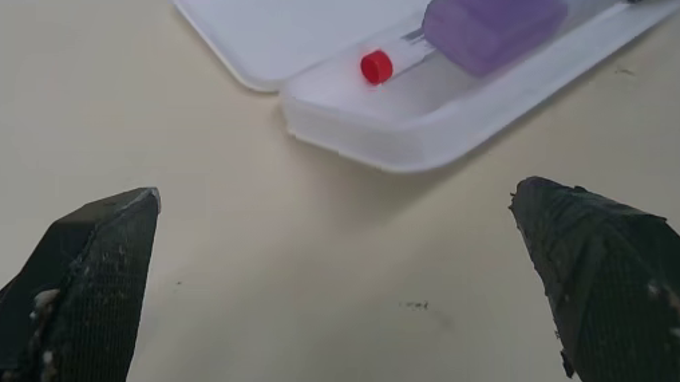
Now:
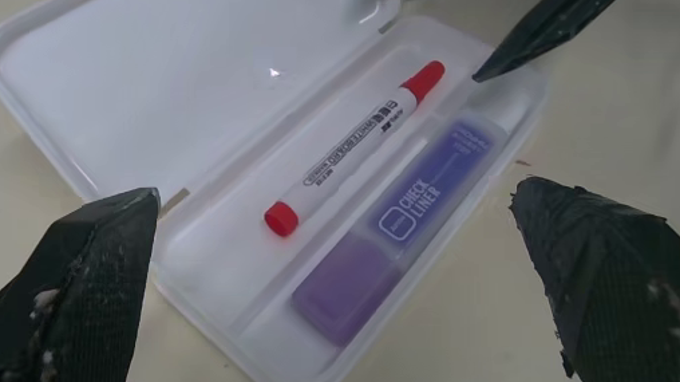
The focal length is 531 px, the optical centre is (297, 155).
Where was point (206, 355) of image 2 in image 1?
[297, 180]
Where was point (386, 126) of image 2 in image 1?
hidden
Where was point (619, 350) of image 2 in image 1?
on the gripper
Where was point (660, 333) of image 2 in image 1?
on the gripper
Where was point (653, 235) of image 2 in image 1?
on the gripper
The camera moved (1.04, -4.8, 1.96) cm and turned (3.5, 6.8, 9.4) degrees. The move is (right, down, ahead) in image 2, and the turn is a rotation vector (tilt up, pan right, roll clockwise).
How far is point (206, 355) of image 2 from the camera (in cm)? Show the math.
Match in image 1: (297, 180)
Lens distortion: small
Without the rotation = (297, 180) rotated by (-3.5, -6.8, -9.4) degrees = (241, 218)
Disparity in y = 218 − 355 = -137 px
Pixels from centre = 218 − 155 = 63 px
Depth = (focal length × move down − pixels from centre × move ahead) / disparity = (531 × (-4.8) − 63 × 1.96) / (-137) = (-2548.8 − 123.48) / (-137) = -2672.28 / (-137) = 19.5 cm
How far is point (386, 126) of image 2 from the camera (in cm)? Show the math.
Match in image 1: hidden, so can't triangulate
Estimated depth ≈ 24.8 cm
